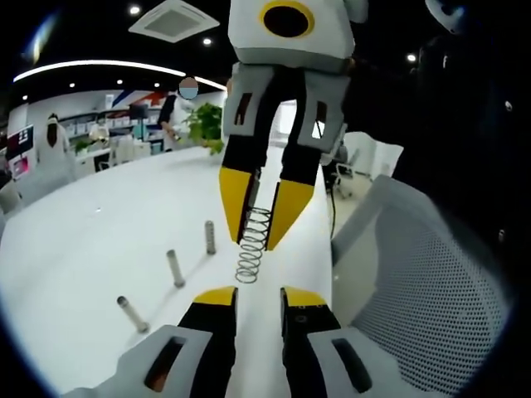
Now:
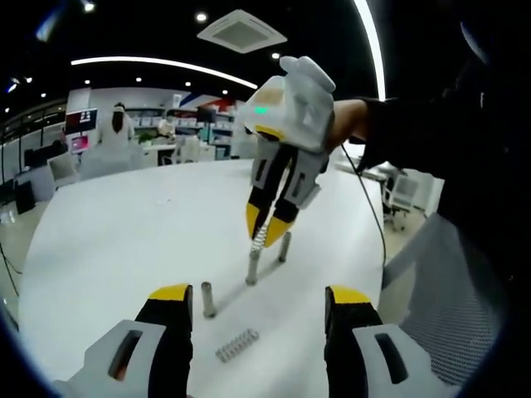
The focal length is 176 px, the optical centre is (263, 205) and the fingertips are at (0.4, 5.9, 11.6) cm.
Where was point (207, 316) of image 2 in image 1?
[140, 331]
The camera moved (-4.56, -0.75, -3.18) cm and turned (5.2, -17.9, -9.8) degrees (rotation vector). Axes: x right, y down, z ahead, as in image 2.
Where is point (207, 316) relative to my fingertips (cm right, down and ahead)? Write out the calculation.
Match in image 1: (140, 331)
Lens distortion: too large to triangulate
Estimated depth ≈ 17.7 cm
Right of the camera ≈ -6.9 cm
Down from the camera ≈ 13.7 cm
Offset = (right, down, depth) - fingertips = (-6.9, 13.7, 17.7) - (0.4, 5.9, 11.6) = (-7.3, 7.8, 6.1) cm
If I closed now, would that point be between the fingertips? no
